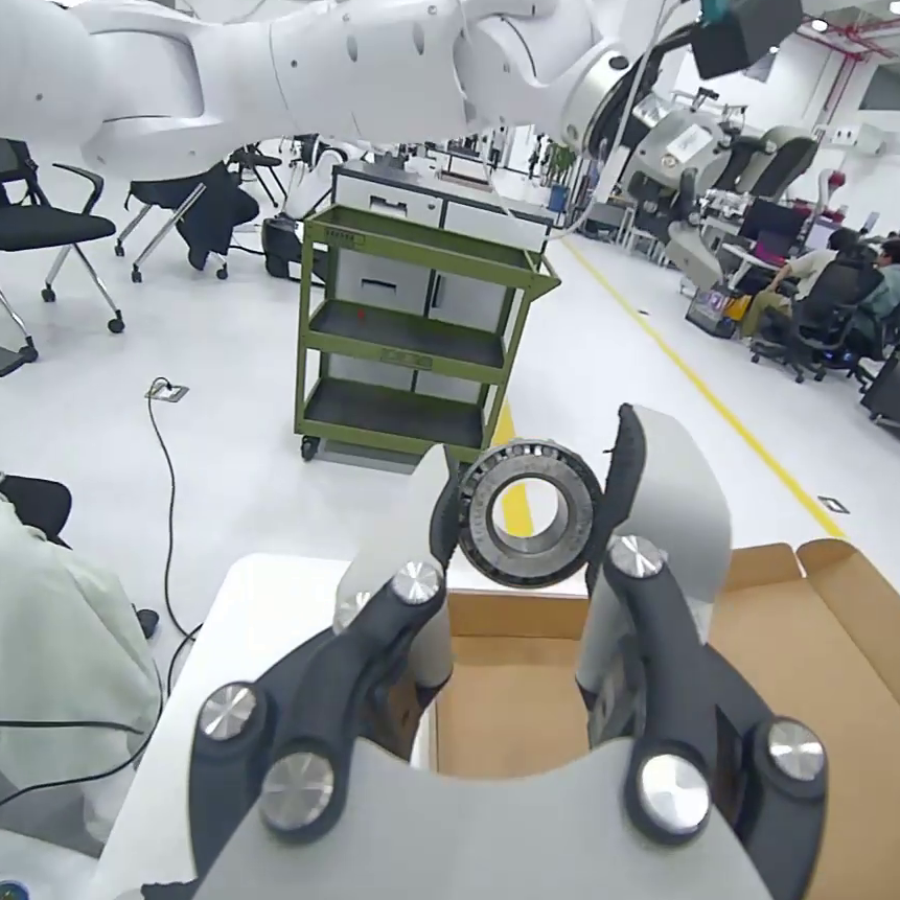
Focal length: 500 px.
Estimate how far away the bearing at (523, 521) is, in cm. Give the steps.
Actual span ≈ 3.5 cm
Edge pixels: (508, 587), (543, 442)
Apparent span = sqrt((543 - 508)^2 + (587 - 442)^2) = 149 px
Depth = focal length * actual span / apparent span = 500 * 3.5 / 149 = 11.7 cm
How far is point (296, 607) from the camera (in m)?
0.547
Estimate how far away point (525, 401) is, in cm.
233.3
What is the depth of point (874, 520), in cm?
237.0
